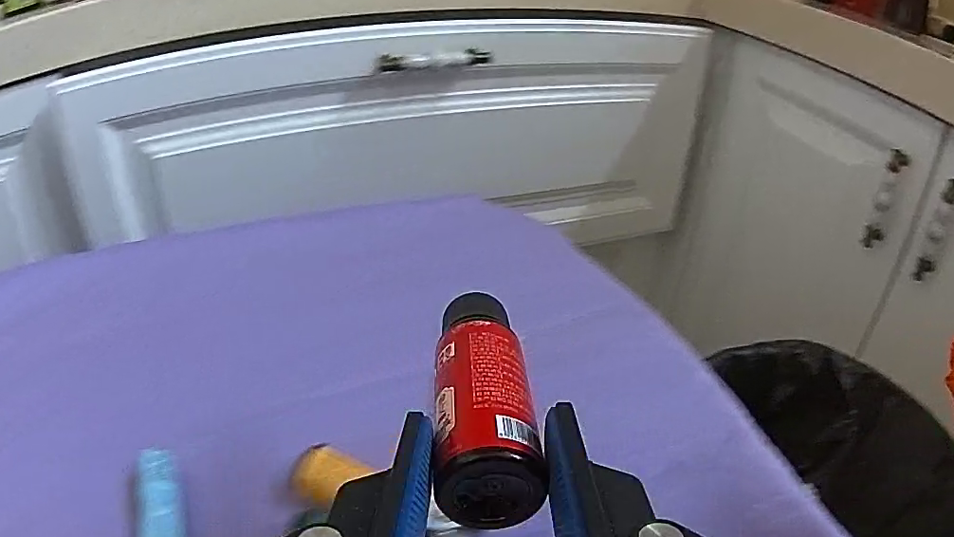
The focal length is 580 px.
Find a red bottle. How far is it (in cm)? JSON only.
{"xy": [487, 468], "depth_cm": 10.6}
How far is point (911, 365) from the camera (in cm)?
52.4
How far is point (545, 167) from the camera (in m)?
0.694
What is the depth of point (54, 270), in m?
0.329
